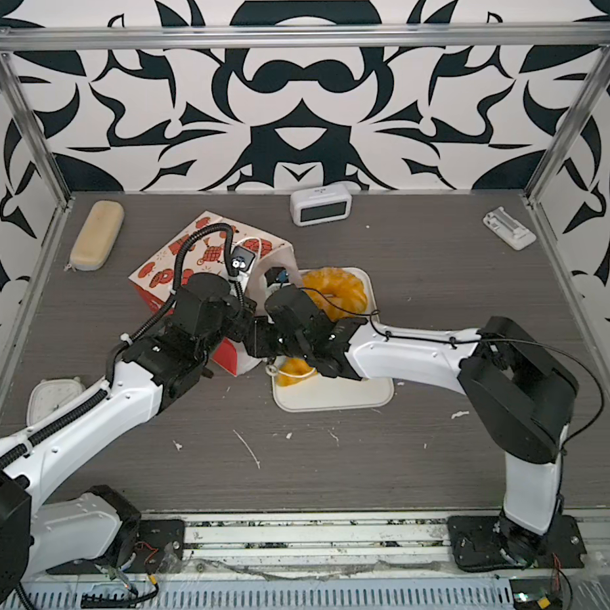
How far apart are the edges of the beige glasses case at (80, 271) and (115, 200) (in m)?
0.19
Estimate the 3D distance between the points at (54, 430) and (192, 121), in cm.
78.4
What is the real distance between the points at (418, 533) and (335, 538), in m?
0.13
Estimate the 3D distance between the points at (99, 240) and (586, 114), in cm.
108.8
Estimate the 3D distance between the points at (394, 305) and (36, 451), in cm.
74.5
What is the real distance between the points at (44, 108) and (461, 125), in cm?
93.2
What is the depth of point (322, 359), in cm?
68.2
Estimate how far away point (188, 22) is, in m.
0.95
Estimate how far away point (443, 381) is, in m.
0.56
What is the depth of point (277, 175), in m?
1.23
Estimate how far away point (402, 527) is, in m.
0.78
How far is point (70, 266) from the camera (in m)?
1.07
